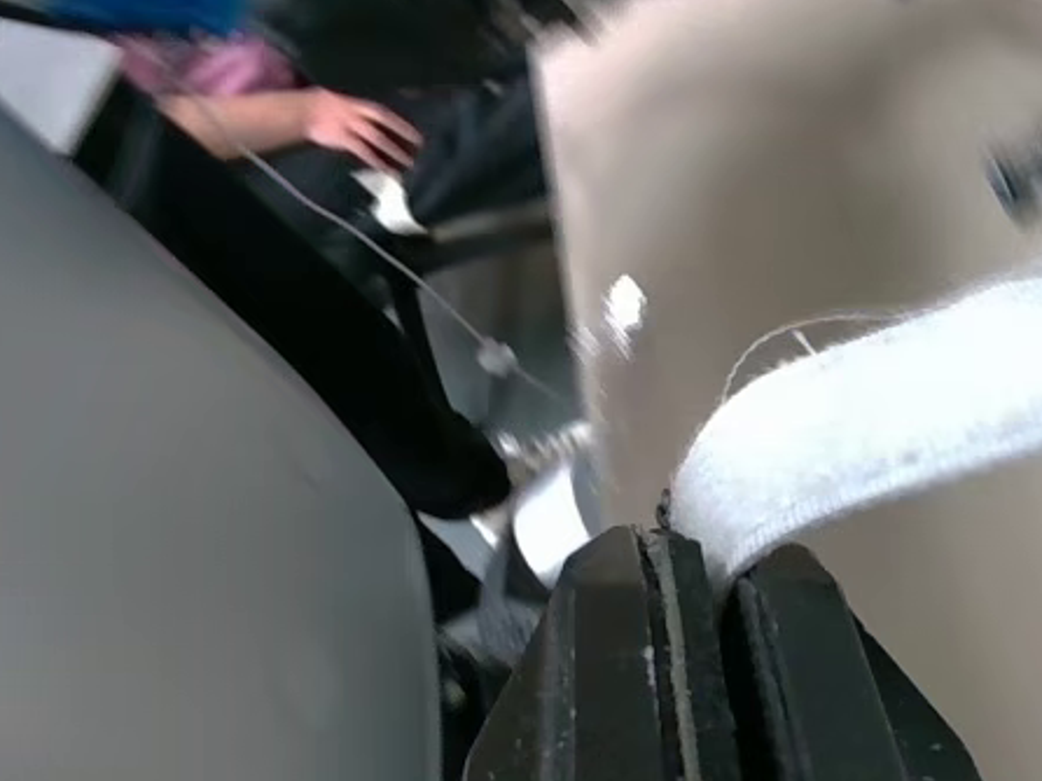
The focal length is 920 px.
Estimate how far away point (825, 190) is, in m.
0.253
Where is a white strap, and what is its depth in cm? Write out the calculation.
Pixel: (977, 403)
Edge pixels: (981, 291), (1031, 455)
Span in the image = sqrt((1031 - 981)^2 + (455 - 291)^2) = 171 px
Actual span ≈ 1.5 cm
Depth = focal length * actual span / span in the image = 920 * 1.5 / 171 = 8.1 cm
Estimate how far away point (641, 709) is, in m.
0.062
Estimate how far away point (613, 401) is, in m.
0.264
